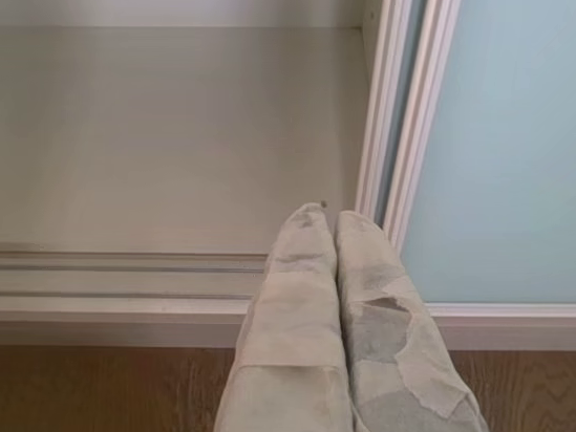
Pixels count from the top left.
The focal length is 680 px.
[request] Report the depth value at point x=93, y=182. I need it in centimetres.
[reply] 97.0 centimetres
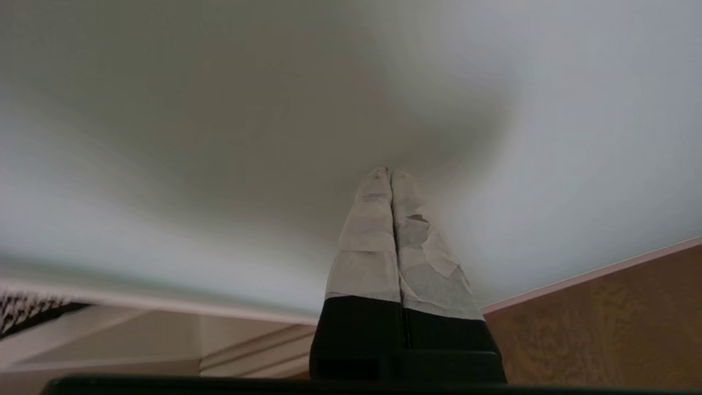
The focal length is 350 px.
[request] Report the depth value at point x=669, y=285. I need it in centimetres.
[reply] 76.4 centimetres
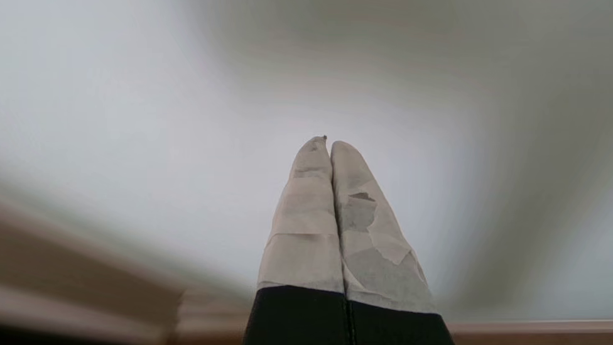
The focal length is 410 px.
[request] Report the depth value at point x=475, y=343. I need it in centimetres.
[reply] 85.4 centimetres
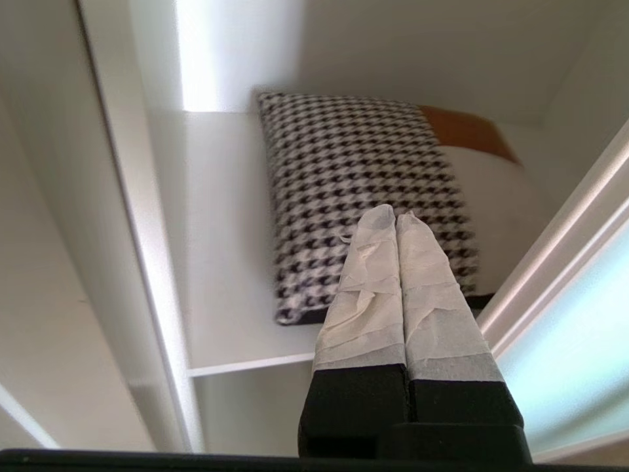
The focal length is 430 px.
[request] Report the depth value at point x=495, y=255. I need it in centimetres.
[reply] 50.9 centimetres
